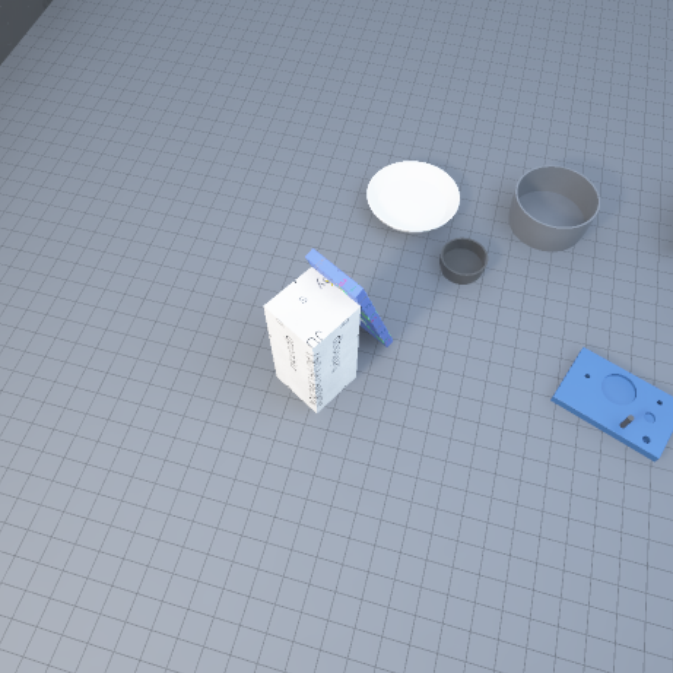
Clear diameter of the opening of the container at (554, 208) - 8 cm
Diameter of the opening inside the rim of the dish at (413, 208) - 10 cm
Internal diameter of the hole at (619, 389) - 3 cm
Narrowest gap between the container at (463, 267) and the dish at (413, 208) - 2 cm
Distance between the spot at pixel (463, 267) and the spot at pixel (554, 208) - 14 cm
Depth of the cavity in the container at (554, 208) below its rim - 4 cm
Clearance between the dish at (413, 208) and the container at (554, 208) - 6 cm
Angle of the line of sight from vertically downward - 30 degrees
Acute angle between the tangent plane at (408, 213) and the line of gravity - 90 degrees
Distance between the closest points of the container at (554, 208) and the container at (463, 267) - 5 cm
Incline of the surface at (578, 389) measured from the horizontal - 0 degrees
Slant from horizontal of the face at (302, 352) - 90 degrees
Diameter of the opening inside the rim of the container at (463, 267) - 5 cm
